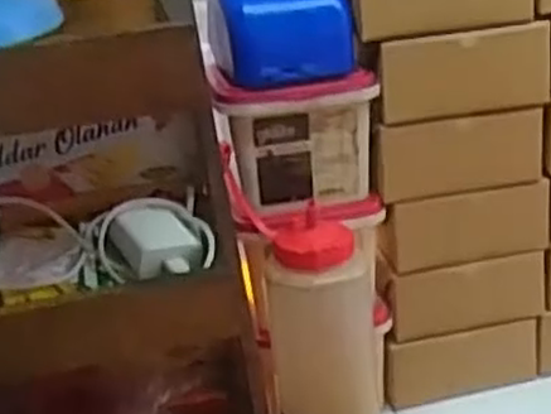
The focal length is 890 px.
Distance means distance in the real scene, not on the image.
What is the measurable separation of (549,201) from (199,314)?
1.108ft

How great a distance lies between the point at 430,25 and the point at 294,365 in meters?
0.283

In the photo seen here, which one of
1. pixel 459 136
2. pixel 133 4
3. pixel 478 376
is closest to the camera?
pixel 133 4

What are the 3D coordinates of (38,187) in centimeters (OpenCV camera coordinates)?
(-18.0, -1.4, 69.5)

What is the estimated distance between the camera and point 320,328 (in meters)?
0.674

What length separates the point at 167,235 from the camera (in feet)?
2.126

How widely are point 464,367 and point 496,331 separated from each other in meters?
0.045

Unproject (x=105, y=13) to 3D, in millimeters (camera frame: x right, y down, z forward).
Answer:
(-121, -138, 652)

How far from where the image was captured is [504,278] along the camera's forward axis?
792 mm

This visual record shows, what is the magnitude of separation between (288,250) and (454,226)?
0.180 metres

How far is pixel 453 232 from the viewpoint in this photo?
76.6cm

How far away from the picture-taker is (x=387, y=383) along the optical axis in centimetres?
80.9

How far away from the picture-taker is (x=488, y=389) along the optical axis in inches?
32.60

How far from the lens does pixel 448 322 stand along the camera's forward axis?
79.9 cm

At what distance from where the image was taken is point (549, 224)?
77.8 cm

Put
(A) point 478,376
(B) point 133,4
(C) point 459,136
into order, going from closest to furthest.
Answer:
(B) point 133,4
(C) point 459,136
(A) point 478,376

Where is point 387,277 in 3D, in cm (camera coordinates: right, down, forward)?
(10.1, 6.3, 78.9)

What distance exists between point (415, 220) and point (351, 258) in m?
0.107

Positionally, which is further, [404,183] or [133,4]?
[404,183]

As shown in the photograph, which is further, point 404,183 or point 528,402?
point 528,402

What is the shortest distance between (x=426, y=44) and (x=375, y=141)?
0.291 ft

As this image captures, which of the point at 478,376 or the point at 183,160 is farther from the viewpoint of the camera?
the point at 478,376

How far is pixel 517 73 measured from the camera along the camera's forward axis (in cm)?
71.9
